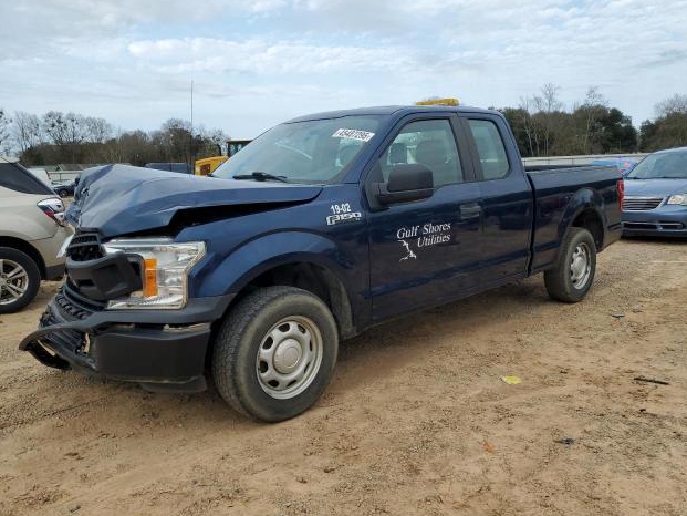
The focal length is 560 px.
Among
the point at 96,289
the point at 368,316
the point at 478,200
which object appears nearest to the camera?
the point at 96,289

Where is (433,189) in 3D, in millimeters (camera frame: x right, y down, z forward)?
(646, -490, 4038)

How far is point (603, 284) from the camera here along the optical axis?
22.2 feet

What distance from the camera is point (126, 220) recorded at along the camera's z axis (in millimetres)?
2981

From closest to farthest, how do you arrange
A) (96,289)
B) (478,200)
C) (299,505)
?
1. (299,505)
2. (96,289)
3. (478,200)

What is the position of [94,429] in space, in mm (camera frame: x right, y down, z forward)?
(-1473, 1011, 3320)

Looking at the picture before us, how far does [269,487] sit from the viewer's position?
105 inches

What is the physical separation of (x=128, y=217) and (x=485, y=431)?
229cm

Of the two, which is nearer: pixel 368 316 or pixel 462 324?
pixel 368 316

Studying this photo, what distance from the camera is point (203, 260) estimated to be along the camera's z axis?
295cm

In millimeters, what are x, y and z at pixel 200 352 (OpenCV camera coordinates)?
(-751, 498, 2953)

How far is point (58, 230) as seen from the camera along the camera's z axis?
6.37 meters

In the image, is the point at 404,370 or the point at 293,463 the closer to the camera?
the point at 293,463

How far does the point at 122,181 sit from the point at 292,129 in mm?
1627

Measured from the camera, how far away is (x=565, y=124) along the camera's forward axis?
168 feet

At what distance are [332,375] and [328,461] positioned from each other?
3.22 ft

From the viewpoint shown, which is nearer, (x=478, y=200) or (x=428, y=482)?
(x=428, y=482)

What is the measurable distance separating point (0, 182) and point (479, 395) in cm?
565

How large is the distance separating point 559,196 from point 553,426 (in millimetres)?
2760

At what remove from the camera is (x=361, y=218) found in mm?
3620

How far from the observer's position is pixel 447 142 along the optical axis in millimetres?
4492

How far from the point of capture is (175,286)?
115 inches

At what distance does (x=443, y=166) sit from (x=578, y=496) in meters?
2.58
